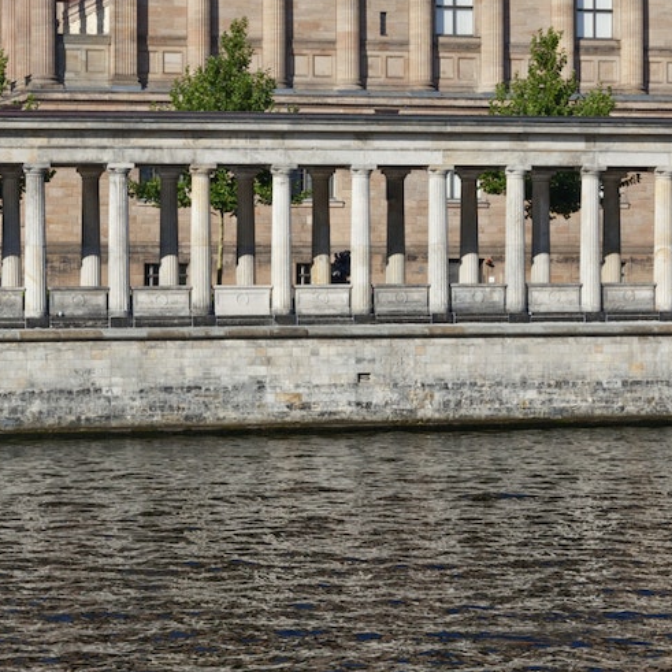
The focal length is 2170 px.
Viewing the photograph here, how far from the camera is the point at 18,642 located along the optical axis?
1183 inches

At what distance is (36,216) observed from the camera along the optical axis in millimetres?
65269

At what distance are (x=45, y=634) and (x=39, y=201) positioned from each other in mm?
36072

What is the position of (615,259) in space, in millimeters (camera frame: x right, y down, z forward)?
(10253, -2834, 80768)

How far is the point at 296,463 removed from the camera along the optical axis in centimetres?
5446

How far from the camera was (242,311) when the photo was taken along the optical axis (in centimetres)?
6659

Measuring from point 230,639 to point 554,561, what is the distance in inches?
350

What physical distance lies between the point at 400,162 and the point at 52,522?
29185 mm

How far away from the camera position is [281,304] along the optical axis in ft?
216

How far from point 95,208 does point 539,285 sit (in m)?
16.4

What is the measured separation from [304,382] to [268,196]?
14108 mm

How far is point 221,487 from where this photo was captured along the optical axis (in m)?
48.8

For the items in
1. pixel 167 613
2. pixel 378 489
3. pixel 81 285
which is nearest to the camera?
pixel 167 613

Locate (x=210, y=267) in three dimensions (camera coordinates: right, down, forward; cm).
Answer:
(-390, -212, 6711)

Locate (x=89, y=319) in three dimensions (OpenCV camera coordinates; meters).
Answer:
(-7.34, -0.48, 64.42)

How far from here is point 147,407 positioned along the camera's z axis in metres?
62.3

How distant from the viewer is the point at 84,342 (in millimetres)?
62063

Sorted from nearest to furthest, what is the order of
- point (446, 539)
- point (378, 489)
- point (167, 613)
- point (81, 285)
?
point (167, 613)
point (446, 539)
point (378, 489)
point (81, 285)

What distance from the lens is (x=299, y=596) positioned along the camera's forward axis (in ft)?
113

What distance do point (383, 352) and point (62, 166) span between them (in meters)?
11.5

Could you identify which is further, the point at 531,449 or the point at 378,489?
the point at 531,449

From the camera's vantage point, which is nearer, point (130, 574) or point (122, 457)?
point (130, 574)
